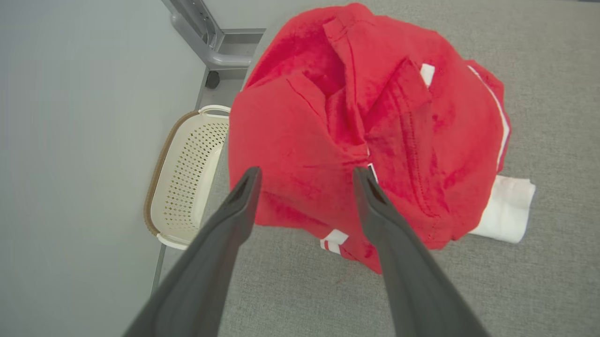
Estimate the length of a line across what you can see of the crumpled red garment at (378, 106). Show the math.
Real size ≈ 18.6 cm
Edge pixels: (322, 246), (412, 25)
Size in the image = √((412 - 322)² + (246 - 25)²) = 239 px
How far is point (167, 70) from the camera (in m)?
0.554
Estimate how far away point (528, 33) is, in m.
0.238
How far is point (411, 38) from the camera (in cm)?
15.0
